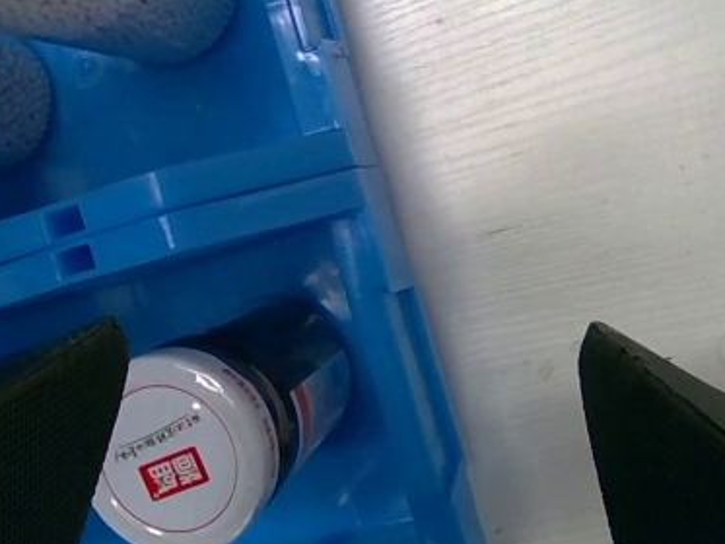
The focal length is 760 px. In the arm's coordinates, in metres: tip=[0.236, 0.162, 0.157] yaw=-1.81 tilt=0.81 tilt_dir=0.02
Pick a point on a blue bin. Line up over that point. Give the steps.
Blue bin: pixel (212, 187)
Where the gripper would land: (466, 258)
Offset right in the picture: about -0.053 m
Offset up in the picture: about 0.028 m
Picture right, in the arm's axes = (cos(yaw), sin(yaw)) = (cos(-1.81), sin(-1.81)) = (-0.237, -0.972)
Picture up, in the arm's axes = (-sin(yaw), cos(yaw)) = (0.972, -0.237)
Move = offset right * picture right + offset up * picture up = -0.053 * (-0.237, -0.972) + 0.028 * (0.972, -0.237) = (0.040, 0.045) m
Target = tip + move = (0.236, 0.162) + (0.040, 0.045) = (0.276, 0.207) m
Distance to move = sqrt(0.040^2 + 0.045^2) = 0.060 m
Lined up before moving (within 0.02 m)? 0.060 >= 0.02, so no
